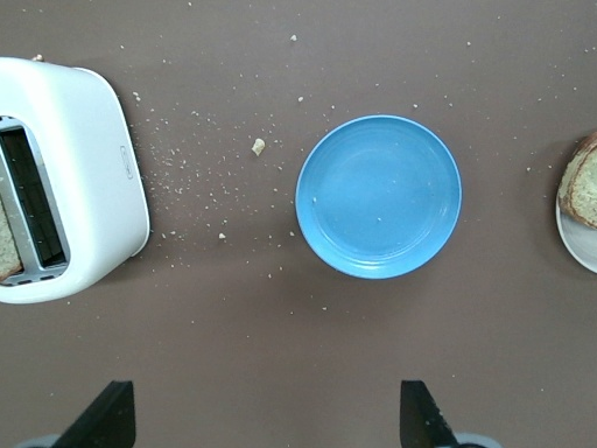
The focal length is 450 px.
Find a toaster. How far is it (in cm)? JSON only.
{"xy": [46, 121], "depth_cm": 38.8}
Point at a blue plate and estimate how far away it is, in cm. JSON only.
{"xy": [378, 188], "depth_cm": 55.4}
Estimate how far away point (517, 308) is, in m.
0.594
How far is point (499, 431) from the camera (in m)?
0.634
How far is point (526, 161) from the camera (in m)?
0.552
